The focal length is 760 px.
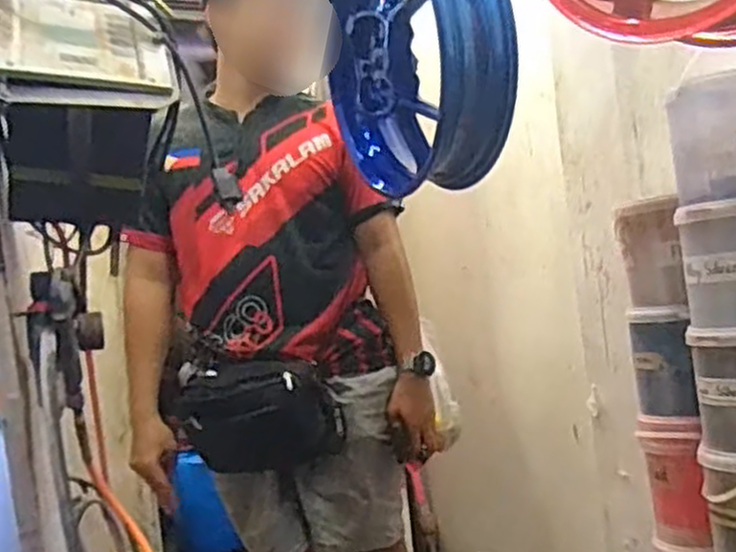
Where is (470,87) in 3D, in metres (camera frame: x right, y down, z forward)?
(0.135, -0.245, 0.981)

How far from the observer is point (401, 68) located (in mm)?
1062

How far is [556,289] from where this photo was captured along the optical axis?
173.3 centimetres

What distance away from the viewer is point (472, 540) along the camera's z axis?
7.109 ft

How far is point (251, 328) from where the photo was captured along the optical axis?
1315 millimetres

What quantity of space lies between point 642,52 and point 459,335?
3.529 ft

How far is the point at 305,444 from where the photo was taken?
1.271 meters

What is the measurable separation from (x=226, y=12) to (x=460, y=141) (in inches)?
24.76

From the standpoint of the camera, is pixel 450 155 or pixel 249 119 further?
pixel 249 119

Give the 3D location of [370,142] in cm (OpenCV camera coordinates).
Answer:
(0.8, -21.0, 120.3)

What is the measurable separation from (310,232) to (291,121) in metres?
0.213

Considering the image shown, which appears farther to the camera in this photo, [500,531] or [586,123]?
[500,531]

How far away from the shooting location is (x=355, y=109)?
1.201 m

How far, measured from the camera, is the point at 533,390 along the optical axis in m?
1.844

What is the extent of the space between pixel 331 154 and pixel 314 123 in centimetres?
6.6

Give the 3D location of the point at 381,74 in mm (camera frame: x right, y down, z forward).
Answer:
(22, -288, 1093)

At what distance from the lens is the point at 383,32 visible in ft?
3.525

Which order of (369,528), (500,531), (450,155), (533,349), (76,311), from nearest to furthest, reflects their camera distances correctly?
(76,311) → (450,155) → (369,528) → (533,349) → (500,531)

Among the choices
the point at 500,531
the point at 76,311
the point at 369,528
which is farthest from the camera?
the point at 500,531

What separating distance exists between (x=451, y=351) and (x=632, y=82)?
1.070 meters

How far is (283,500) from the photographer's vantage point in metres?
1.311

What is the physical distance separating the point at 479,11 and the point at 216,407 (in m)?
0.745

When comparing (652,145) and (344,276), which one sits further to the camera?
(344,276)
